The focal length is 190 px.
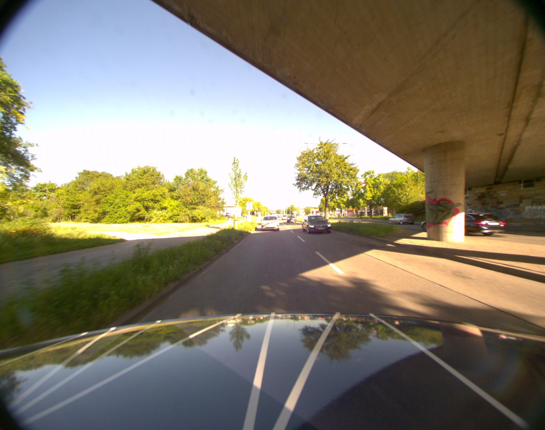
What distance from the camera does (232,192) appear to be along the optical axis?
17010mm

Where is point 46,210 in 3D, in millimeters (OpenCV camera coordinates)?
(-55317, -1521, 46538)

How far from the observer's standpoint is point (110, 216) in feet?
112

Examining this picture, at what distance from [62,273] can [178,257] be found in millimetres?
3118

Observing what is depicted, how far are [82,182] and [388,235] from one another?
5839cm

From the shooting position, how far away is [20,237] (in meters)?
7.60

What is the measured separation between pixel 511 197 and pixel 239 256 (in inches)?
1097

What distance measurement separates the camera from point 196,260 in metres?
6.24

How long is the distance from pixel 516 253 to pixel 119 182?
52.8 metres

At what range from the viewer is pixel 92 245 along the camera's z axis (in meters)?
8.86

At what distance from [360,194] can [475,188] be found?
31.5 m

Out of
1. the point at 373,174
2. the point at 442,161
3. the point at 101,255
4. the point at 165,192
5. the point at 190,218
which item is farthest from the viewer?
the point at 373,174

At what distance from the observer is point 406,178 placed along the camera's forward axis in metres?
36.7

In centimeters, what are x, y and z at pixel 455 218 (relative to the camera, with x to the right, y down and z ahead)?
(771, 6, 813)

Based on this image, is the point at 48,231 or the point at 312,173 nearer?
the point at 48,231

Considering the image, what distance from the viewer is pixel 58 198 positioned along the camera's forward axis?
145ft

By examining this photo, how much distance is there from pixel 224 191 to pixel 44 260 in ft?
134

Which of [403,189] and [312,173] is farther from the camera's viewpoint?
[403,189]

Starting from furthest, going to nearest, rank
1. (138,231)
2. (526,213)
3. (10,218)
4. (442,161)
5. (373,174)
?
(373,174)
(526,213)
(138,231)
(10,218)
(442,161)

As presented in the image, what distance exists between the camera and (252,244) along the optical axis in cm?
1124

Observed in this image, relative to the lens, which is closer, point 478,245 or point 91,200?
point 478,245

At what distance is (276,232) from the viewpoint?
60.2ft

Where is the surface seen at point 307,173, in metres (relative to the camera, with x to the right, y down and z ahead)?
(4.33, -5.55, 24.38)
